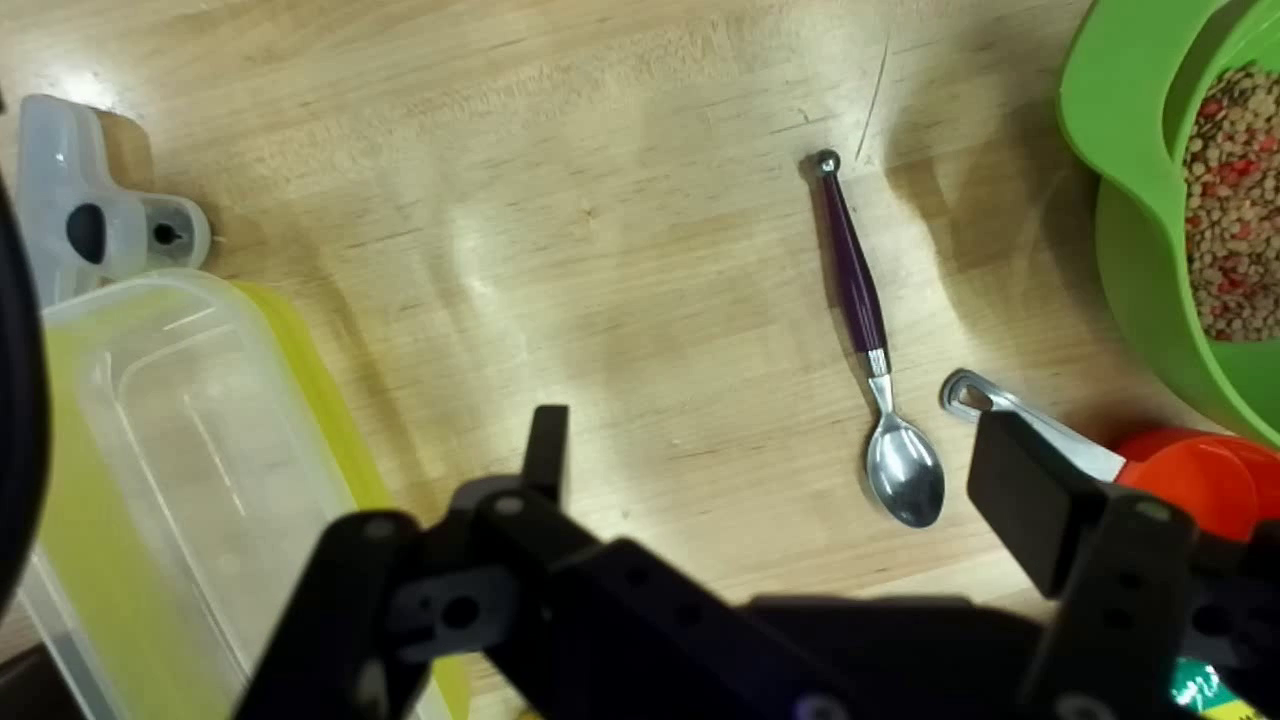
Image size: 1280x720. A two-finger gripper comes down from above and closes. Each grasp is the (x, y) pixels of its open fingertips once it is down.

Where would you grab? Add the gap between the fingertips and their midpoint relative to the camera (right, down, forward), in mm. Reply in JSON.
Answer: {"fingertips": [[828, 359], [905, 329]], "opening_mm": 36, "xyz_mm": [99, -7, 320]}

